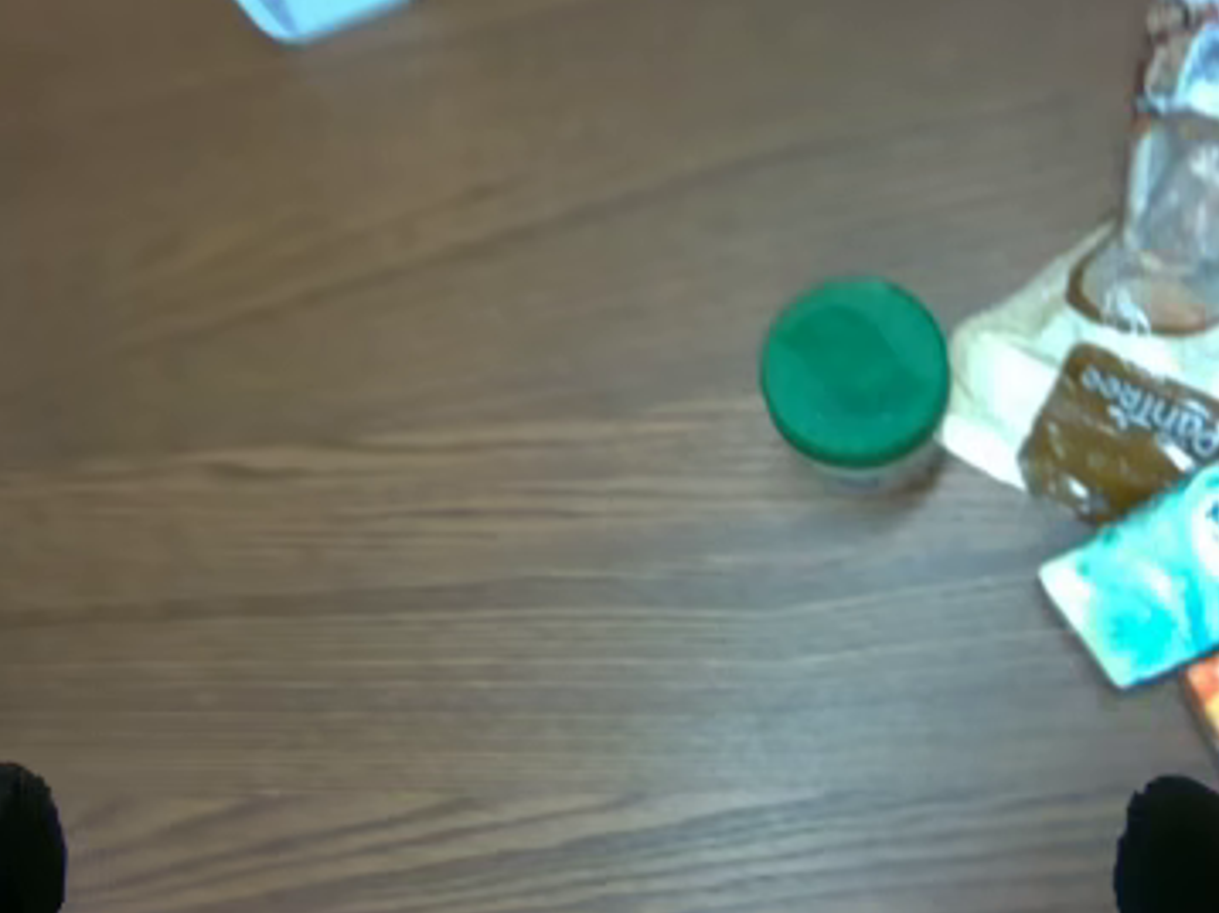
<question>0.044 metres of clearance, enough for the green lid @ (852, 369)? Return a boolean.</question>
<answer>False</answer>
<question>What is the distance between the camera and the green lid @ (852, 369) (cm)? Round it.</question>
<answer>Around 38 centimetres</answer>
